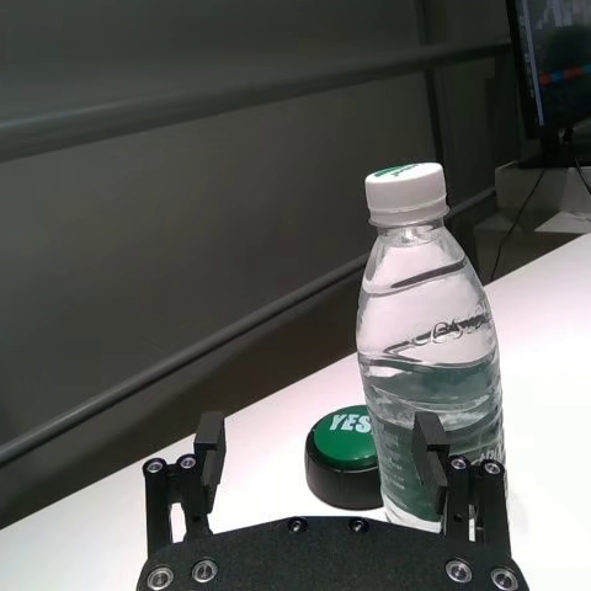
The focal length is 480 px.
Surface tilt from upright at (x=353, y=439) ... 79 deg
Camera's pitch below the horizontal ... 20 deg
